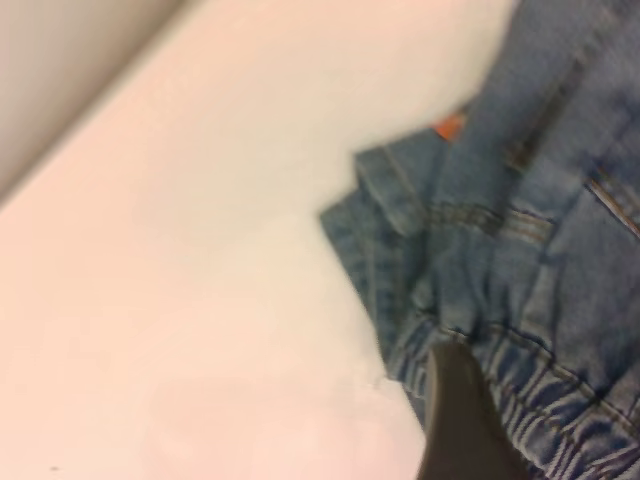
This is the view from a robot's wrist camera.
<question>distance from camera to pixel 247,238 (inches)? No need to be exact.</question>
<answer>14</answer>
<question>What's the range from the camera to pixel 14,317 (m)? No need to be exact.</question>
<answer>0.41</answer>
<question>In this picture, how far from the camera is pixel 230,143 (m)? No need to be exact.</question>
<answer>0.37</answer>
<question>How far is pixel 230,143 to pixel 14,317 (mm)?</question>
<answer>191</answer>
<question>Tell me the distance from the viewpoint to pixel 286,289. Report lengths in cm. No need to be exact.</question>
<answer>36</answer>
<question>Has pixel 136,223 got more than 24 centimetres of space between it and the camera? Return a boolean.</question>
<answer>true</answer>
